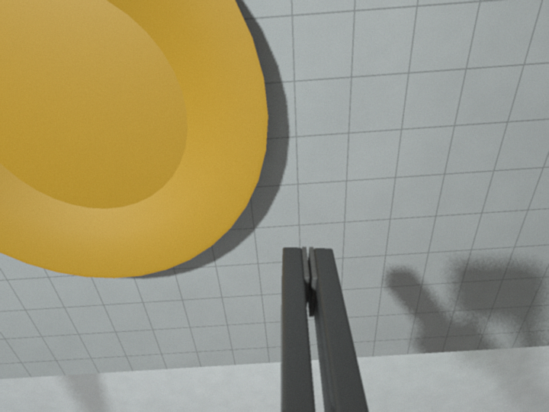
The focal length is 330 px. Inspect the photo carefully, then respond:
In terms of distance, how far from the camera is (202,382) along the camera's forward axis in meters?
1.36

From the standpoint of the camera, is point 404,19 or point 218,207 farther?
point 218,207

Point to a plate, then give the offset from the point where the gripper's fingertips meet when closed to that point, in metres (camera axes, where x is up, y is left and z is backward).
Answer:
(125, 131), offset (0.065, 0.102, -0.089)

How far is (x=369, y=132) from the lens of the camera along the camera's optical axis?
0.21m

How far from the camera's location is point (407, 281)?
10.58 inches

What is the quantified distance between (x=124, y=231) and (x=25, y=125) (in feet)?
0.28

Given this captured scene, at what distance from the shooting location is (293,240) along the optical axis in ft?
0.81

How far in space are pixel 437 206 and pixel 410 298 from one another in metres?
0.09

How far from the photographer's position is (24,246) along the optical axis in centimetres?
22.3

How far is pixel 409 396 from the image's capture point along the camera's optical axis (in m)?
1.44

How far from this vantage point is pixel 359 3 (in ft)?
0.57

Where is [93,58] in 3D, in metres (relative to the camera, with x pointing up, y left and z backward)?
(0.081, 0.099, -0.179)

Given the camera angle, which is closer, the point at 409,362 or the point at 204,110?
the point at 204,110

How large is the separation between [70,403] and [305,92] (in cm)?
178.0

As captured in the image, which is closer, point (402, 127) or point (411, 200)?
point (402, 127)

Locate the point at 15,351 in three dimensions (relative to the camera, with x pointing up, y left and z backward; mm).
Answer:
(-134, 238, -301)

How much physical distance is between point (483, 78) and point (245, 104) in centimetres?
14.1

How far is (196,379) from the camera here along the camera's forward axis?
135.2 cm
